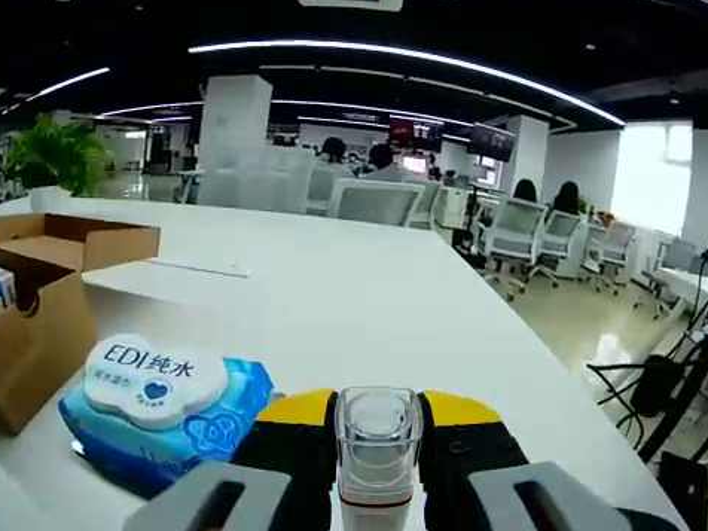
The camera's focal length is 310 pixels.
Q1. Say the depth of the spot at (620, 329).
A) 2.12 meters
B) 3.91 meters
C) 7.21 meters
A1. A) 2.12 meters

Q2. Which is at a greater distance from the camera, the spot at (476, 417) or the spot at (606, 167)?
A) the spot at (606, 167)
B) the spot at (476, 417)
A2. A) the spot at (606, 167)

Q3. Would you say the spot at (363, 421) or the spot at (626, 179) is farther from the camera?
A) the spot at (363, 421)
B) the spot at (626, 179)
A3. B) the spot at (626, 179)

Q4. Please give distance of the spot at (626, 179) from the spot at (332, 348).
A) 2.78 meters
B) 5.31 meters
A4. B) 5.31 meters

